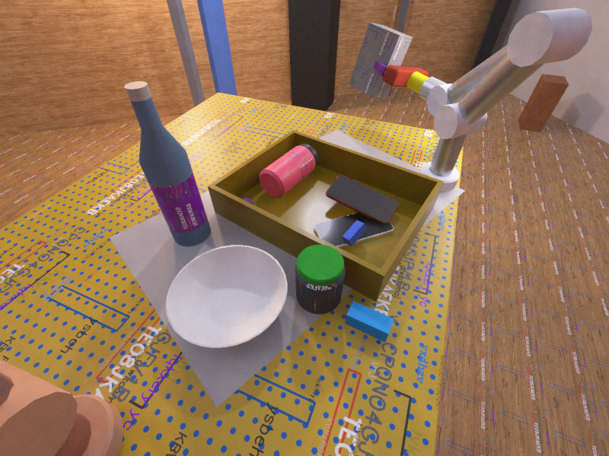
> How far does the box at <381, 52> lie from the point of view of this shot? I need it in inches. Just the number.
31.7
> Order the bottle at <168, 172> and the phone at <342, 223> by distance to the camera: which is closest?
bottle
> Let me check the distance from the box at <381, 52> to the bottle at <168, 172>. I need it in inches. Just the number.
25.8
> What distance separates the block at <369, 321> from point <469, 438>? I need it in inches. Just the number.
35.0
